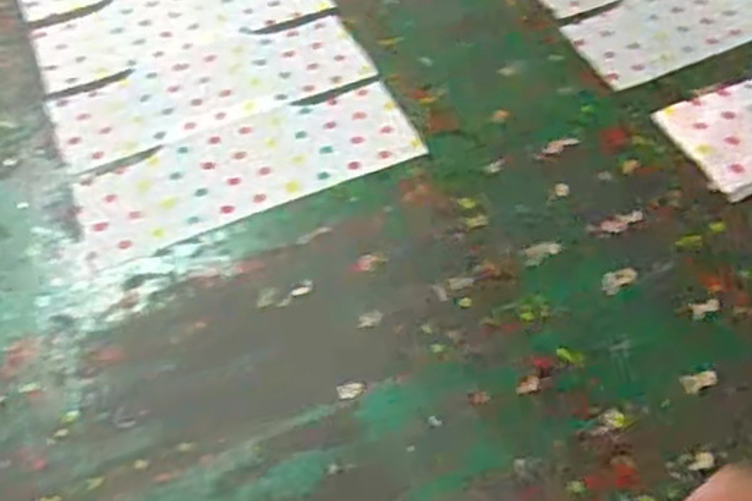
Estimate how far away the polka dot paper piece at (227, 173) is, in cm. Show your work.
Endpoints: (80, 231), (405, 113)
Physical size ≈ 29.4 cm
Size in pixels = √((405 − 80)² + (231 − 113)²) = 346 px
Focal length ≈ 920 px
Depth = focal length × physical size ÷ size in pixels = 920 × 29.4 ÷ 346 = 78.2 cm
